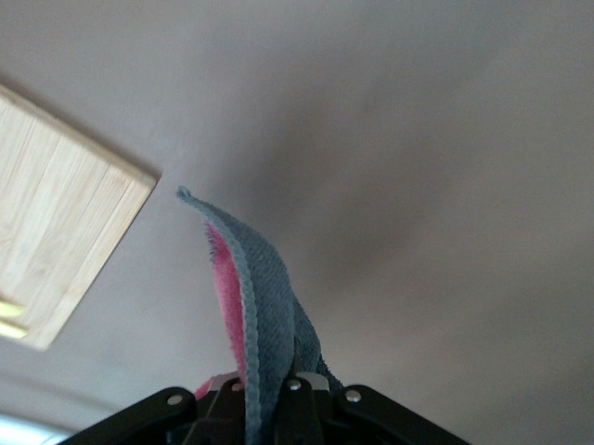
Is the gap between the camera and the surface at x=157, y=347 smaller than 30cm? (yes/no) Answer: no
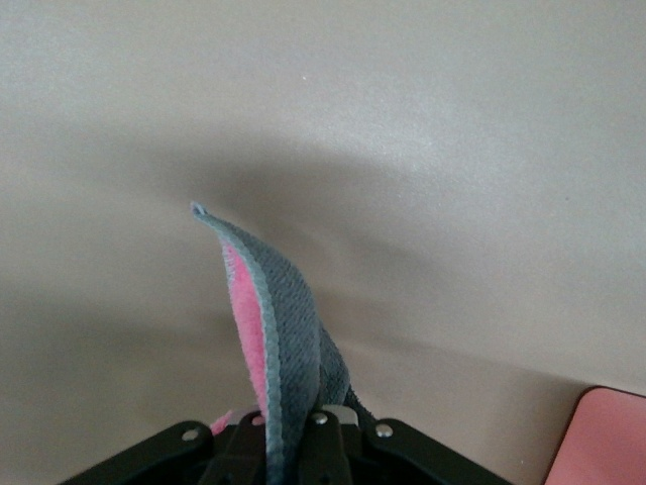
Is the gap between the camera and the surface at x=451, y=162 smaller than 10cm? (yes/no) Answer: no
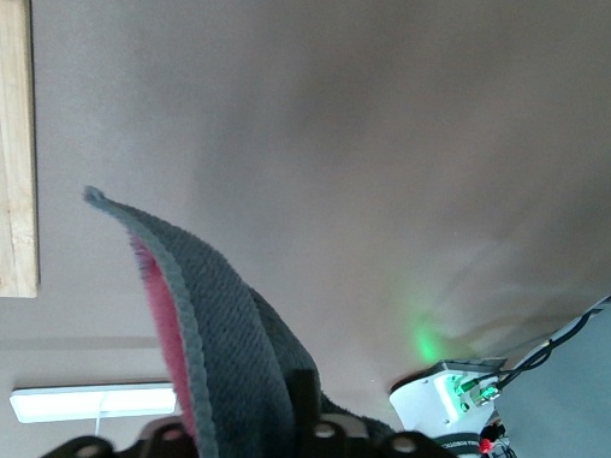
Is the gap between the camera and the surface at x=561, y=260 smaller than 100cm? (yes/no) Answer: yes
